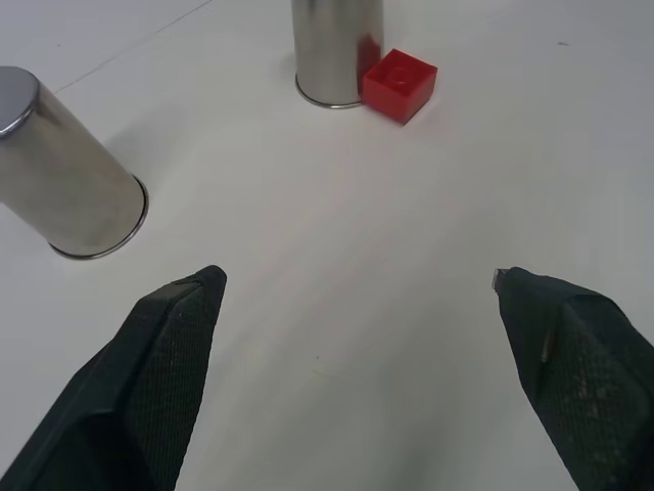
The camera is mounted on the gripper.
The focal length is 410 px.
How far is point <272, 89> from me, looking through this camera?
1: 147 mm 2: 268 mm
2
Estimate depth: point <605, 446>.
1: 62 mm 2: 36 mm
1
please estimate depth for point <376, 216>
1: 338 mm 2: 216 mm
2
